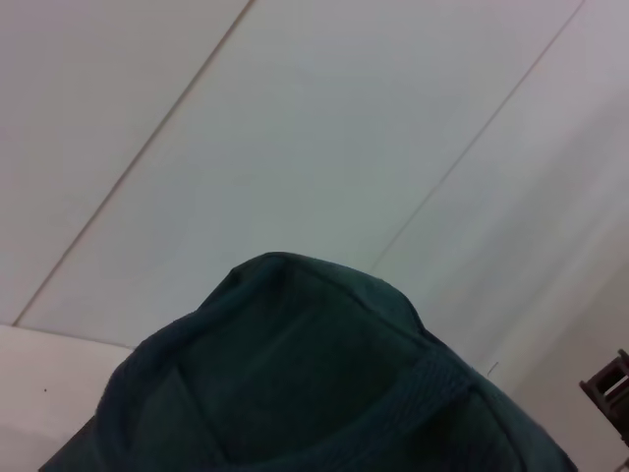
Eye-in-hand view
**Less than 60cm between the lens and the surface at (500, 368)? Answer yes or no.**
no

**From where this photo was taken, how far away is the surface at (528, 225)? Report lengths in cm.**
93.4cm

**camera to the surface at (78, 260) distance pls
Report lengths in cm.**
45.6cm

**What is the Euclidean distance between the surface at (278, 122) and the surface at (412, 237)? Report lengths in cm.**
30.1cm

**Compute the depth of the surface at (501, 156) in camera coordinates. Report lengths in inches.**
29.5in

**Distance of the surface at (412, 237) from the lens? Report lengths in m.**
0.737m

